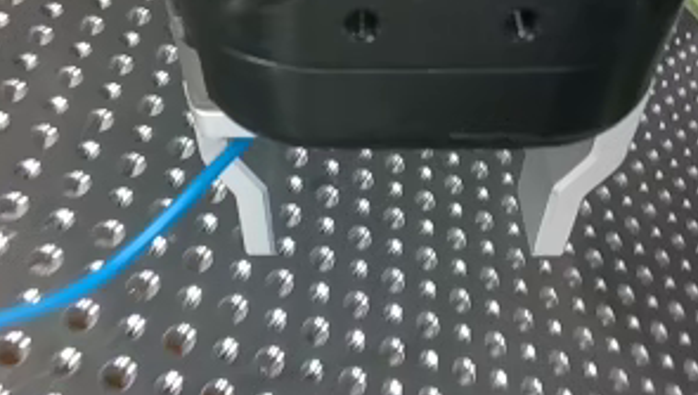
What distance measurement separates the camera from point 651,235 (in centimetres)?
34.8

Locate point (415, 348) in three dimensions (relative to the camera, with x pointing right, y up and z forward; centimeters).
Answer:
(2.3, -5.2, 24.8)

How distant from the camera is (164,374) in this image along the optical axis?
8.09 inches

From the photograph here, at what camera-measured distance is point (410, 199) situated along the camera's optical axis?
289mm

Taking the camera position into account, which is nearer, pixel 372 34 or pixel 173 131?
pixel 372 34

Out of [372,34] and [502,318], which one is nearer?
[372,34]

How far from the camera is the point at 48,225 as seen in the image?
216 millimetres

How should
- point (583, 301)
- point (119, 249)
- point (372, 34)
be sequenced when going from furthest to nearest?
point (583, 301) → point (119, 249) → point (372, 34)

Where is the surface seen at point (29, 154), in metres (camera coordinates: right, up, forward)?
(-0.100, 0.013, 0.227)

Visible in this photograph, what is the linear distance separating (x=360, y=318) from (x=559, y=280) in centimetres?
10.0

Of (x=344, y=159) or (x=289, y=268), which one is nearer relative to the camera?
(x=289, y=268)

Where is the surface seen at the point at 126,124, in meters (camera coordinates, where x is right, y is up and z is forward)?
(-0.077, 0.025, 0.249)

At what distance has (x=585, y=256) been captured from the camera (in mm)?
317

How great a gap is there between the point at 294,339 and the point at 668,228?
0.721 ft

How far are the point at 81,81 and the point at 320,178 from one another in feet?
0.30

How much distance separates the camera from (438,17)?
0.08 m

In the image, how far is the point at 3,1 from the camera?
260 mm

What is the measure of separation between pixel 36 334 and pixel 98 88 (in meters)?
0.09

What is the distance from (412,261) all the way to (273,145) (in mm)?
69

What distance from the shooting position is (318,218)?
0.861 feet

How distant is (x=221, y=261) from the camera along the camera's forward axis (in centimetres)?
23.5

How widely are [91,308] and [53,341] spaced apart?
0.55 inches

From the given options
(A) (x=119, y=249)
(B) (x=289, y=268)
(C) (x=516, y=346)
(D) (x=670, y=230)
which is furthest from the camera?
(D) (x=670, y=230)
